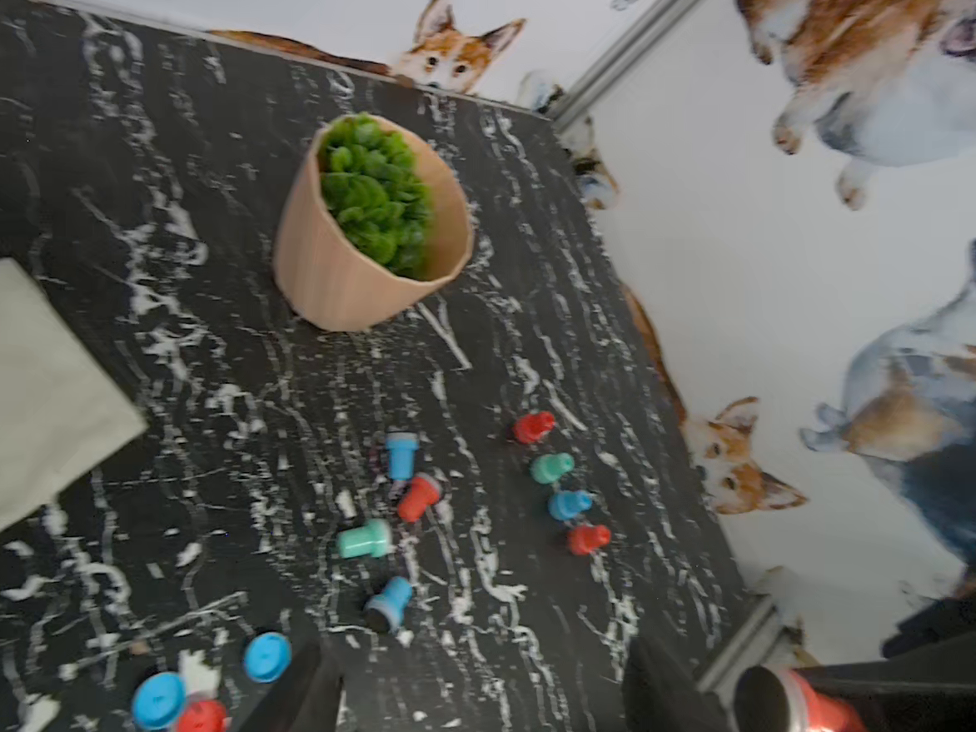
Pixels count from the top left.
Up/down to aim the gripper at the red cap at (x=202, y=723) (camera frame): Down.
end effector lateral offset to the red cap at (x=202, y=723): 16.8 centimeters left.
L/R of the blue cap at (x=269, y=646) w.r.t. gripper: Left.
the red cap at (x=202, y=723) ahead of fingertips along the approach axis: 14.0 centimeters.
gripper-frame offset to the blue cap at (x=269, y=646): 14.3 centimeters left, 23.7 centimeters down and 18.2 centimeters forward.
